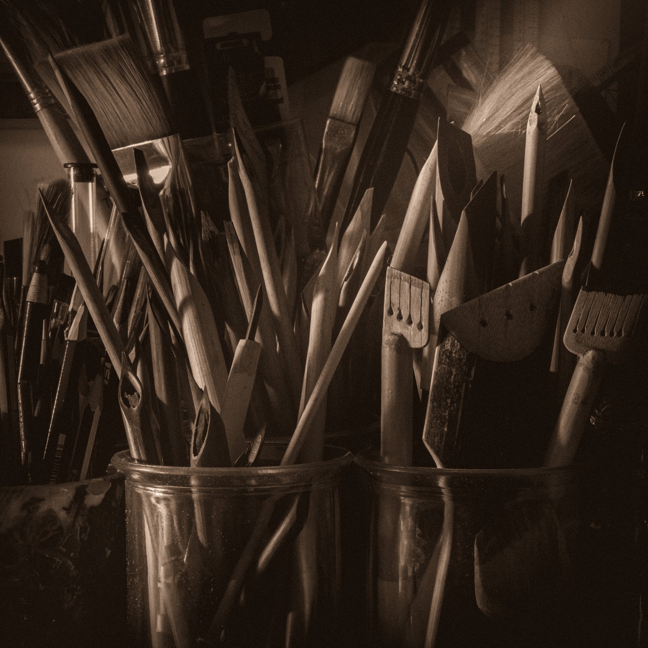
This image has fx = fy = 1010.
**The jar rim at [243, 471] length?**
~8.4 cm

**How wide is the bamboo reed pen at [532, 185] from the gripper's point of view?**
~0.8 cm

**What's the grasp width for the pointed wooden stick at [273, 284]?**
~0.7 cm

